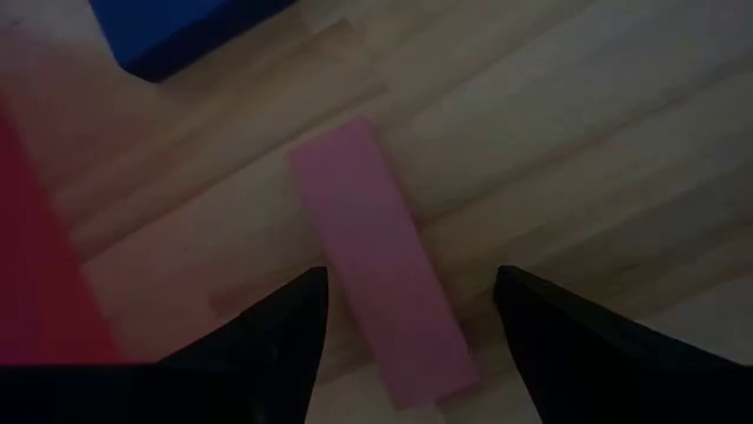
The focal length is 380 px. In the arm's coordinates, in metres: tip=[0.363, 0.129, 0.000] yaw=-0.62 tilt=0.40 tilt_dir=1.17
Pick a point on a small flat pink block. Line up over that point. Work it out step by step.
Small flat pink block: pixel (377, 296)
Spot straight below the gripper: (414, 282)
Offset right in the picture: about -0.010 m
Offset up in the picture: about -0.003 m
Picture right, in the arm's axes = (cos(yaw), sin(yaw)) = (cos(-0.62), sin(-0.62)) = (0.814, -0.581)
Picture up, in the arm's axes = (-sin(yaw), cos(yaw)) = (0.581, 0.814)
Move = offset right * picture right + offset up * picture up = -0.010 * (0.814, -0.581) + (-0.003) * (0.581, 0.814) = (-0.010, 0.003) m
Goal = tip + move = (0.363, 0.129) + (-0.010, 0.003) = (0.353, 0.132) m
Distance to move = sqrt((-0.010)^2 + 0.003^2) = 0.010 m
Lined up before moving (within 0.02 m)? 0.010 < 0.02, so yes
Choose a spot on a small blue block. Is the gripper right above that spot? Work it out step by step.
Small blue block: pixel (178, 30)
Spot straight below the gripper: (414, 282)
Offset right in the picture: about -0.066 m
Offset up in the picture: about 0.071 m
Picture right, in the arm's axes = (cos(yaw), sin(yaw)) = (cos(-0.62), sin(-0.62)) = (0.814, -0.581)
Picture up, in the arm's axes = (-sin(yaw), cos(yaw)) = (0.581, 0.814)
Move = offset right * picture right + offset up * picture up = -0.066 * (0.814, -0.581) + 0.071 * (0.581, 0.814) = (-0.012, 0.096) m
Goal = tip + move = (0.363, 0.129) + (-0.012, 0.096) = (0.351, 0.225) m
Distance to move = sqrt((-0.012)^2 + 0.096^2) = 0.097 m
Lined up (within 0.02 m)? 0.097 >= 0.02, so no
